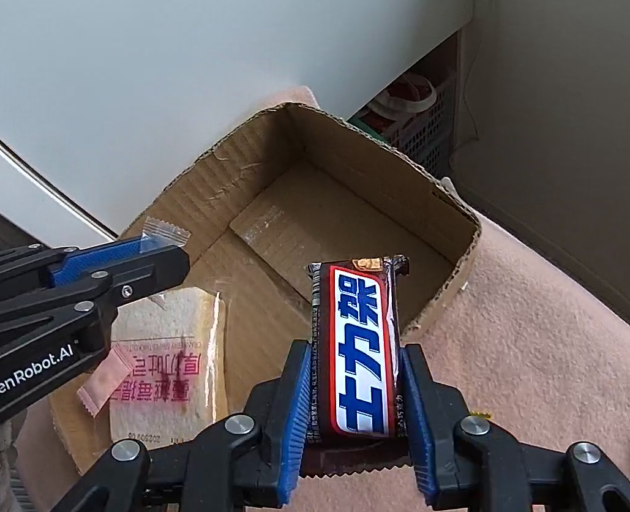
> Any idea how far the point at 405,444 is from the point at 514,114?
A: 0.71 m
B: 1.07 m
A
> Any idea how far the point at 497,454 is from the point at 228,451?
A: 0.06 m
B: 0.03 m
A
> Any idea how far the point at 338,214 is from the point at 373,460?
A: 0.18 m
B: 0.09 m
A
